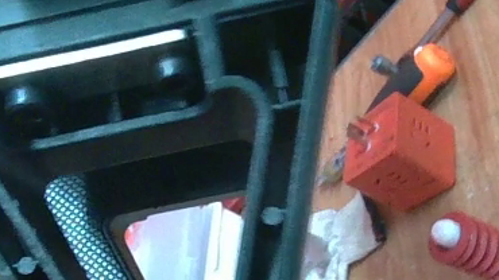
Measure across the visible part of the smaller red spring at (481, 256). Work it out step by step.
Real size ≈ 2.7 cm
Endpoints: (474, 273), (494, 226)
Size in pixels = √((494 − 474)² + (273 − 226)²) = 51 px
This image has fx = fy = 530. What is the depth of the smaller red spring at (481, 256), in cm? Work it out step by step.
Distance from the camera = focal length × real size ÷ size in pixels = 530 × 2.7 ÷ 51 = 28.1 cm
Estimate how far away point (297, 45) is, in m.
0.074
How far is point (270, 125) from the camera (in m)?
0.073
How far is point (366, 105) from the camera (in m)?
0.549
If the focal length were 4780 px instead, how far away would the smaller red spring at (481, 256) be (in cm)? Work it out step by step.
Distance from the camera = focal length × real size ÷ size in pixels = 4780 × 2.7 ÷ 51 = 253.1 cm
